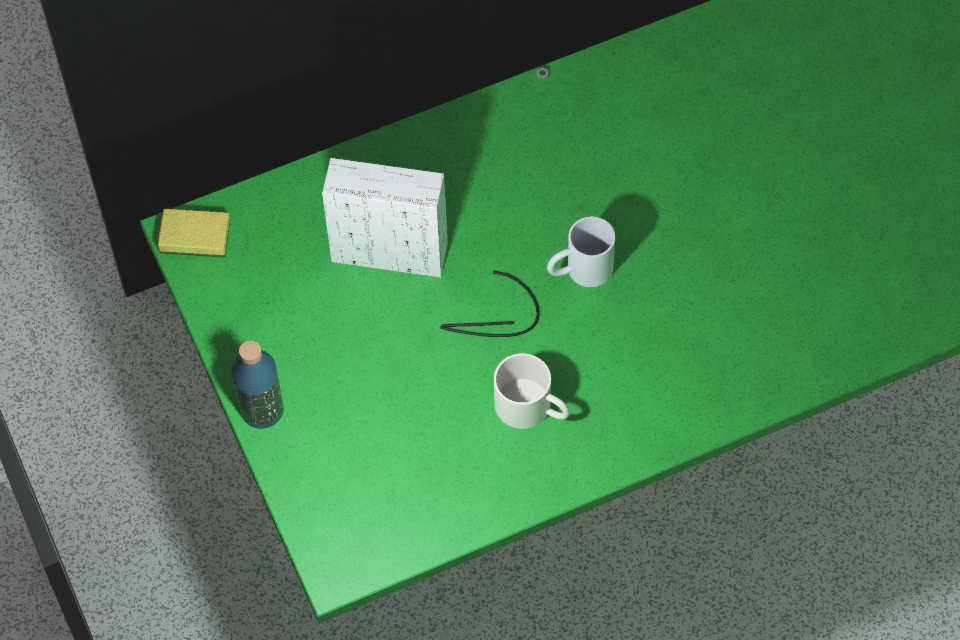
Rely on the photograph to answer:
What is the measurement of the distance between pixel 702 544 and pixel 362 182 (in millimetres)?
1155

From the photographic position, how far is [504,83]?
3.977 m

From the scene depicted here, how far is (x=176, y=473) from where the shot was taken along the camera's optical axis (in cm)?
457.6

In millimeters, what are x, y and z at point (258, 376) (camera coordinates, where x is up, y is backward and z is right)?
(-78, -3586, -305)

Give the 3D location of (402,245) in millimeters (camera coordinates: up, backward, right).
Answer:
(108, -3754, -112)

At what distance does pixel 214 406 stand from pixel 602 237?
109.8 cm

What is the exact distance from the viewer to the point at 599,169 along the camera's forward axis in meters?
3.903

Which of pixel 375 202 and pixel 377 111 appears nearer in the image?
pixel 375 202

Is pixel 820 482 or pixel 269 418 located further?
pixel 820 482

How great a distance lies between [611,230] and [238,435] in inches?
24.05

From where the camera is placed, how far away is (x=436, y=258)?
3771 millimetres

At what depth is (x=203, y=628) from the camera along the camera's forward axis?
174.76 inches

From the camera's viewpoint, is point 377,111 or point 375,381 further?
point 377,111

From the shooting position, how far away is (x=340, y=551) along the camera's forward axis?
142.45 inches

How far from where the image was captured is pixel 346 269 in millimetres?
3829

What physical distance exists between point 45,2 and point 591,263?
3.036ft

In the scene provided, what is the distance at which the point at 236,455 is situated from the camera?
4591 millimetres
